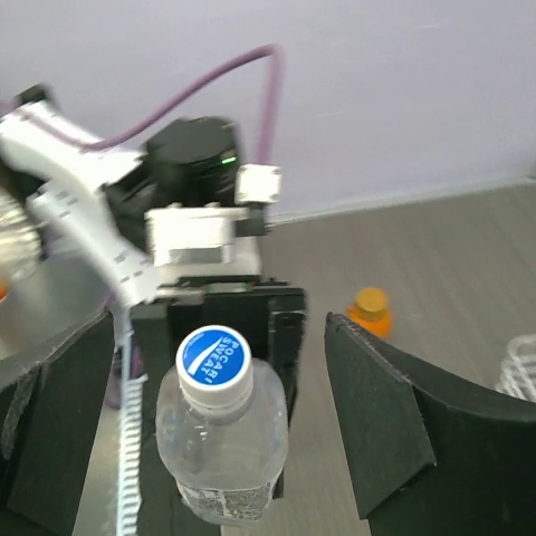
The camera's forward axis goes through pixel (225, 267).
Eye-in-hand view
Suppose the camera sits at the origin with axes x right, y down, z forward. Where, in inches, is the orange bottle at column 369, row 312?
(7.2, 2.2, 21.9)
